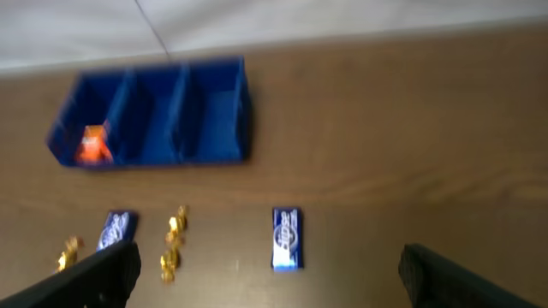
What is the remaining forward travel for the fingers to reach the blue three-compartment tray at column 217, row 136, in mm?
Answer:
approx. 357 millimeters
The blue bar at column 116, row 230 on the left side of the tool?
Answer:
yes
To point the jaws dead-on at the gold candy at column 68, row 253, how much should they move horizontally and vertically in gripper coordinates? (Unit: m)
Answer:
left: 0.304 meters, then down: 0.245 meters
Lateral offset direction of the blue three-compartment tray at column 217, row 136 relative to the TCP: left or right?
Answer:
left
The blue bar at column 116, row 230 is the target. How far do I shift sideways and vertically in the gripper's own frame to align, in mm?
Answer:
left: 221 millimeters, then down: 199 millimeters
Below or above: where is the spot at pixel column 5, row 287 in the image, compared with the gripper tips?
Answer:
below
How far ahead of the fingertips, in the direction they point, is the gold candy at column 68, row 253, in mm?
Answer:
approx. 212 millimeters
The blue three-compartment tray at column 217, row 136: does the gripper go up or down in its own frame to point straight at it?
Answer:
down
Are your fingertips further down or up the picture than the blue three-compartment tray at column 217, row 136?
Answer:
down
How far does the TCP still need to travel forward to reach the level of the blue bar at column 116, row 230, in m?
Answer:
approx. 0.213 meters
